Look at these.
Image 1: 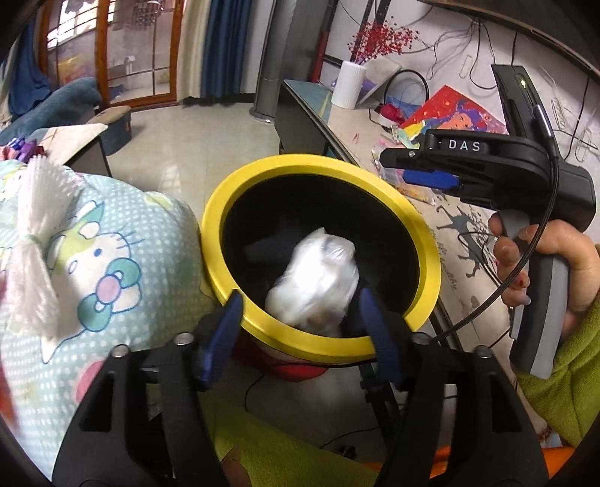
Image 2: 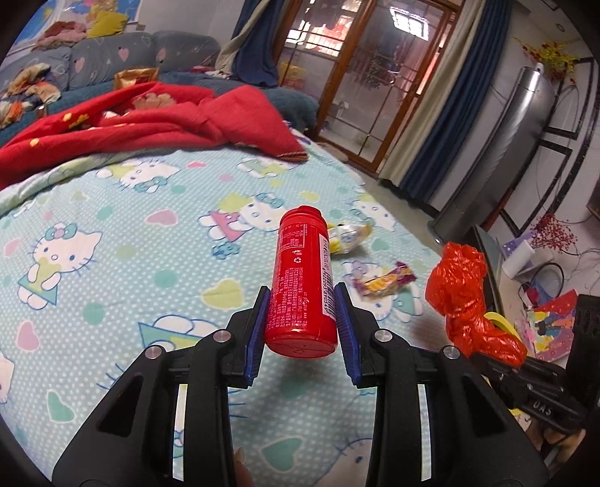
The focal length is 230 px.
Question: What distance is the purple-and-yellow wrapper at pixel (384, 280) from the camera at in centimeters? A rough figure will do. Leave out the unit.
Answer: 25

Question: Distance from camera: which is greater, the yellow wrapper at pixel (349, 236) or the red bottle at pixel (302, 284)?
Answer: yellow wrapper

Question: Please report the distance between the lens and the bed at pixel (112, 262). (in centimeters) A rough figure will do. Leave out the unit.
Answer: 16

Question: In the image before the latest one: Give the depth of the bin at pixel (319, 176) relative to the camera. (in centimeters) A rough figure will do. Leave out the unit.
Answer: 33

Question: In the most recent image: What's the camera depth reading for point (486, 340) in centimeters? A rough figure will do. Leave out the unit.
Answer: 13

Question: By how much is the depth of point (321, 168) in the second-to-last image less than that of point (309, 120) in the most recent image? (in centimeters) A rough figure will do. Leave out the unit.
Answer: 177

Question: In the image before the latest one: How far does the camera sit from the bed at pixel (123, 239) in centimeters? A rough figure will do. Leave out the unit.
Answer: 12

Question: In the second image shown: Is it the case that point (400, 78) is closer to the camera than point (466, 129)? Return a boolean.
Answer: False

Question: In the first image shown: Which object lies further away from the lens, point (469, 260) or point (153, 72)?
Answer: point (153, 72)

